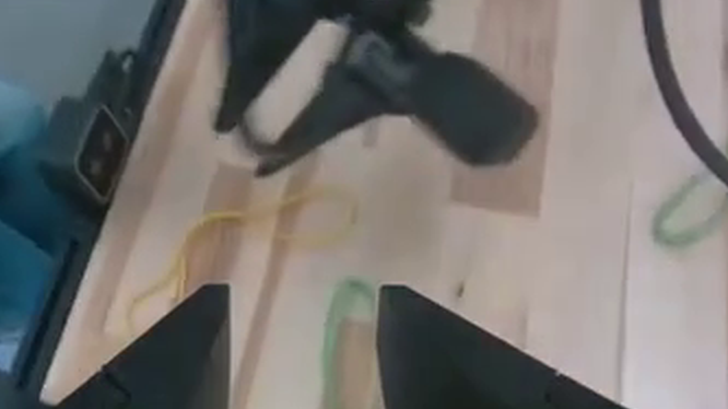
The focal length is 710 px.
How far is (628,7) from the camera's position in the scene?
0.447m

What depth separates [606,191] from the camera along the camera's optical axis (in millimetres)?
396

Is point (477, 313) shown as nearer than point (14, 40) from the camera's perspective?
Yes

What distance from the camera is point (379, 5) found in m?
0.278

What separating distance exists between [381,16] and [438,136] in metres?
0.055

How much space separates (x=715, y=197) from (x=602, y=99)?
76mm

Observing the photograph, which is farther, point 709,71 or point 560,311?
point 709,71

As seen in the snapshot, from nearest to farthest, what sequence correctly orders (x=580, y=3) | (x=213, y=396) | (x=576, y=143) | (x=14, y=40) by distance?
(x=213, y=396), (x=576, y=143), (x=580, y=3), (x=14, y=40)

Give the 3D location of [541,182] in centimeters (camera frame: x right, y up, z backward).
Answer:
(9.1, 1.2, -39.8)

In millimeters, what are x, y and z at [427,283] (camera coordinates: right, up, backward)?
(30, -40, -374)

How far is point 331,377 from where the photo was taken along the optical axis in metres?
0.353

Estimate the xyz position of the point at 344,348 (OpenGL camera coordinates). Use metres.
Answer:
(-0.011, -0.072, -0.359)

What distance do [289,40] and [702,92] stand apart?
0.238 meters

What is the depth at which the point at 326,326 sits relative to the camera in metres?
0.364

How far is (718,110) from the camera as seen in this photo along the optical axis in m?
0.417

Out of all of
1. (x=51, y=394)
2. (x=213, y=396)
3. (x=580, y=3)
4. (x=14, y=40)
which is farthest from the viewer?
(x=14, y=40)

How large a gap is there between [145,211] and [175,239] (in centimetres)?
2.6

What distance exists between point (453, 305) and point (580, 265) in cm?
6.6

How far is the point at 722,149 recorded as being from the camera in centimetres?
40.7

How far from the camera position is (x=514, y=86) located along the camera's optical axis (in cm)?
42.5

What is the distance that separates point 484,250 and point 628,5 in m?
0.182

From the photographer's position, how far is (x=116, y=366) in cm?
7.3

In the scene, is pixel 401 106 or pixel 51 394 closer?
pixel 401 106
